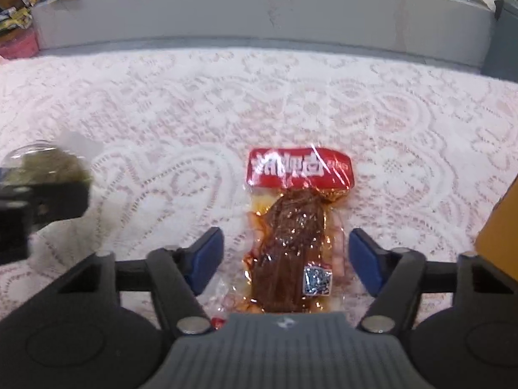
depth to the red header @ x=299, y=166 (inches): 8
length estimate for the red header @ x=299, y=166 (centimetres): 6
